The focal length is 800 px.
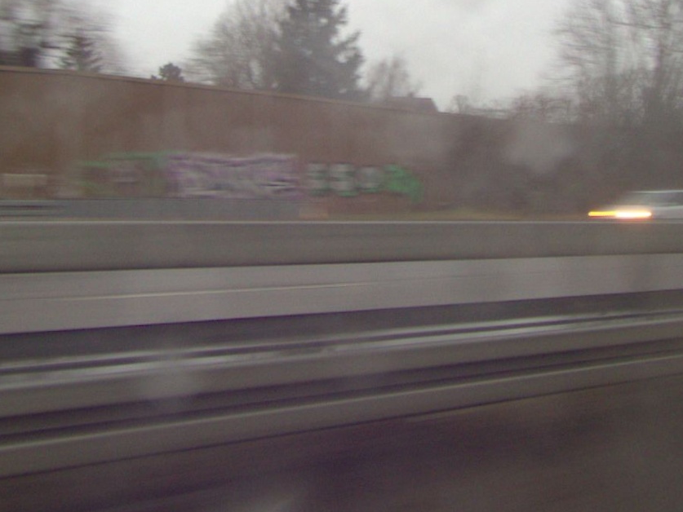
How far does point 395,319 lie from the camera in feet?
14.8

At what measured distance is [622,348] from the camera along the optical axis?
4433 millimetres

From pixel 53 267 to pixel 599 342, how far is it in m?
2.85

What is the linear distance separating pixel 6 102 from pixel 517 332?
1022 inches

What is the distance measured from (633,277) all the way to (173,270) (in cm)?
329

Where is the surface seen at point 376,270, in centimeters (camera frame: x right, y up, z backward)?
(15, -6, -367)

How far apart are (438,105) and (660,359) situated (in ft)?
114

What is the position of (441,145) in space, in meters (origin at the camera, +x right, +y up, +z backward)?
(4.83, 5.19, -39.07)

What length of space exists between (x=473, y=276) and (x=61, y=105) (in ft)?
84.8

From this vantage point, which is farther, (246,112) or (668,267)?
(246,112)

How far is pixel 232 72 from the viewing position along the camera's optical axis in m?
31.1

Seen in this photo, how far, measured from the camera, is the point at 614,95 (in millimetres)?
39406

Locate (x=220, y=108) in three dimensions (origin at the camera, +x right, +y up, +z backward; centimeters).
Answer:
(-475, 556, -3092)

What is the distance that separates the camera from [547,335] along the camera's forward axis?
4125mm

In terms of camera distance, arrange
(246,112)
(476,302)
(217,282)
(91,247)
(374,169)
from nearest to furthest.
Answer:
(91,247)
(217,282)
(476,302)
(246,112)
(374,169)

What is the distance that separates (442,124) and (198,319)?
119 ft

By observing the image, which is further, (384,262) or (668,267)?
(668,267)

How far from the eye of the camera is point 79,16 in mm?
31972

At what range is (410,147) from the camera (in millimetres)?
37590

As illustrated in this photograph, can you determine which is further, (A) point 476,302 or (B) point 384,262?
(A) point 476,302

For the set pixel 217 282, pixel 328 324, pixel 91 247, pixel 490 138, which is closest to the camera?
pixel 91 247

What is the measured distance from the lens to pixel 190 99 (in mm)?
30025

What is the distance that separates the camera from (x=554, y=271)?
4797 mm
